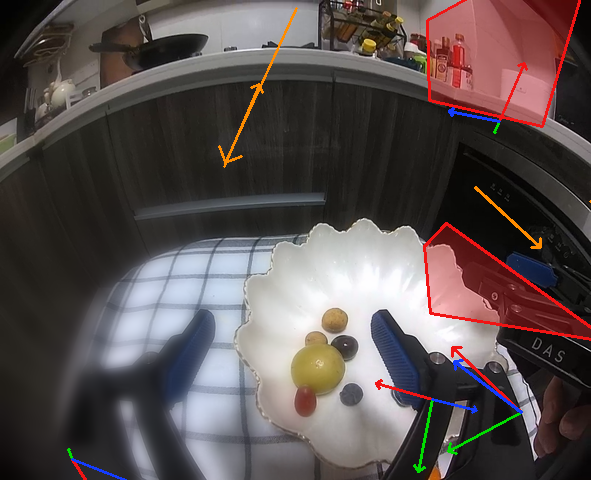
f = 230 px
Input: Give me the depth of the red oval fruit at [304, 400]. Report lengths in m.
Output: 0.151 metres
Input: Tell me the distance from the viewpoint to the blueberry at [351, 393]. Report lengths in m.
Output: 0.174 metres
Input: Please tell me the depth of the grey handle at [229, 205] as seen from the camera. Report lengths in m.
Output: 0.600 metres
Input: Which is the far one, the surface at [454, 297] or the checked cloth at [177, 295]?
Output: the checked cloth at [177, 295]
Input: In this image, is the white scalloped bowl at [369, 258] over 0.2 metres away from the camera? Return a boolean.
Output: true
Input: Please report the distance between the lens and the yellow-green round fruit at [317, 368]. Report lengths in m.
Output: 0.167 metres
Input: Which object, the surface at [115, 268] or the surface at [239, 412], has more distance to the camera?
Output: the surface at [115, 268]
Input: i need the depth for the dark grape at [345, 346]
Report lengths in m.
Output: 0.203 metres
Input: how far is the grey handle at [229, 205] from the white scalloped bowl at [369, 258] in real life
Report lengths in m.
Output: 0.436 metres
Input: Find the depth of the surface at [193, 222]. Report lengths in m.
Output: 0.619 metres
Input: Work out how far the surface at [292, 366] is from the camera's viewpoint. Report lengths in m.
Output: 0.180 metres
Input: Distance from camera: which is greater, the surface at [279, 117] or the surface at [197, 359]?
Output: the surface at [279, 117]
